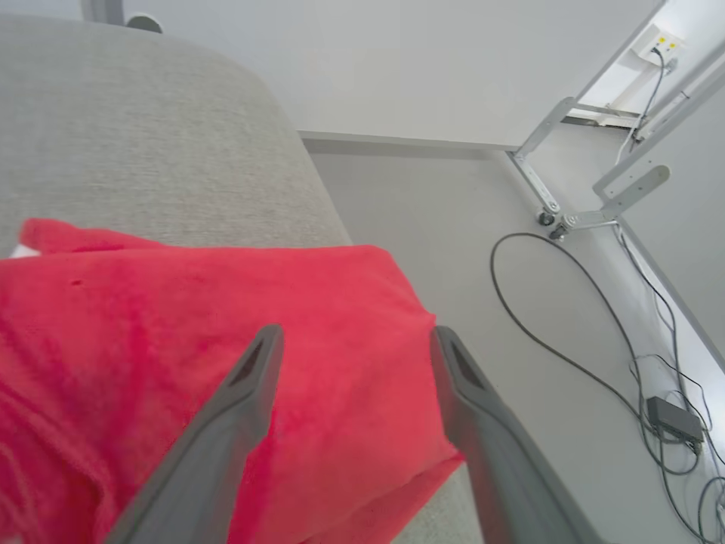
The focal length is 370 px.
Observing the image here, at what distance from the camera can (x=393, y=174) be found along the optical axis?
726 millimetres

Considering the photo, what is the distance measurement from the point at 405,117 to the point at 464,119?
114mm

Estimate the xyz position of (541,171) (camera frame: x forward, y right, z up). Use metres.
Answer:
(0.849, 0.402, 0.226)

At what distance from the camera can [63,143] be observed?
7.99 inches

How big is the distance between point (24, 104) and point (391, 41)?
50.9 cm

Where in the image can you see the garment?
[118,356]

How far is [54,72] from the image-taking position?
23.4 centimetres

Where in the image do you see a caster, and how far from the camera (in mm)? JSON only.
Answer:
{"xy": [551, 220], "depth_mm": 746}

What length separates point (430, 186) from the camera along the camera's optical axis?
2.314 feet

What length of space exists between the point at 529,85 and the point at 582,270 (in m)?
0.363

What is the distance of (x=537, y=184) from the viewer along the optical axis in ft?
2.515

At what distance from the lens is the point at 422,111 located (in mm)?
671

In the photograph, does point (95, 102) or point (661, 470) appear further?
point (661, 470)

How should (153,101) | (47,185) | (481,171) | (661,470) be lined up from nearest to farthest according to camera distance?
1. (47,185)
2. (153,101)
3. (661,470)
4. (481,171)

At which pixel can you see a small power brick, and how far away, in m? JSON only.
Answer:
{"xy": [675, 418], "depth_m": 0.626}

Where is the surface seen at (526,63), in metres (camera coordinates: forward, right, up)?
(0.646, 0.283, 0.363)

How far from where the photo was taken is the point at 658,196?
719 millimetres

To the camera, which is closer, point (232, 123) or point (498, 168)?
point (232, 123)

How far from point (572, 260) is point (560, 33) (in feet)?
1.346

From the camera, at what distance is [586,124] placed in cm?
106.6

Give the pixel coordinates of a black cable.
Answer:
[553, 350]
